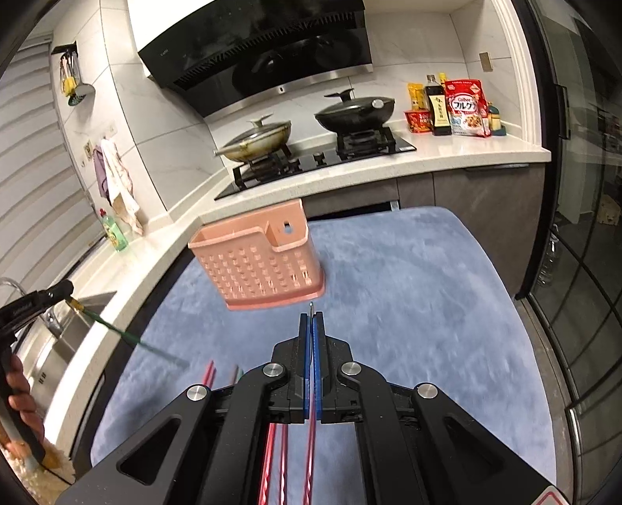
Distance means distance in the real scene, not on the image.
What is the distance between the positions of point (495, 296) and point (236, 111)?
4.216ft

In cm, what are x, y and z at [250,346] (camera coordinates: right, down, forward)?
(-9.1, 14.1, 34.1)

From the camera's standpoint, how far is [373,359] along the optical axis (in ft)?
0.890

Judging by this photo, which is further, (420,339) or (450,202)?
(450,202)

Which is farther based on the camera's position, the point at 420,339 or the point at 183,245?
the point at 183,245

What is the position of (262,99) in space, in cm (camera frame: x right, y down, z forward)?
(-23.6, -75.4, 101.4)

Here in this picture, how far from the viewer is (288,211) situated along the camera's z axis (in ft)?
1.208

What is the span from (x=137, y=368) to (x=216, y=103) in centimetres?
117.7

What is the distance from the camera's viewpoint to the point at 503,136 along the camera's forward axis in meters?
0.689

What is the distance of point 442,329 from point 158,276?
66.9cm

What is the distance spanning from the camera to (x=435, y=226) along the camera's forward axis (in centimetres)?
45.1

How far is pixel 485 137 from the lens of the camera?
708mm

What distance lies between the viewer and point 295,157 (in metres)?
1.056

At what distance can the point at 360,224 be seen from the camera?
1.768ft

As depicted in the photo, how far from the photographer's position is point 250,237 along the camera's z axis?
0.327 metres

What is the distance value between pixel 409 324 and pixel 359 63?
1.112m

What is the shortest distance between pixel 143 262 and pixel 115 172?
43.7cm

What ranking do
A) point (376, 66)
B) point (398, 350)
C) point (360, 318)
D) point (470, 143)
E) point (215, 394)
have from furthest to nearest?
point (376, 66), point (470, 143), point (360, 318), point (398, 350), point (215, 394)

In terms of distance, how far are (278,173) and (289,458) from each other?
859mm

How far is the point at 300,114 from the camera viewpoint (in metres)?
1.096

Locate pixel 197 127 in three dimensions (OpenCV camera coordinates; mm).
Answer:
(-590, -662, 1057)

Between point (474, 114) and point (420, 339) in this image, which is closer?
point (420, 339)

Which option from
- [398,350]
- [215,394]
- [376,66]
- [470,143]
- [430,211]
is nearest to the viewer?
[215,394]
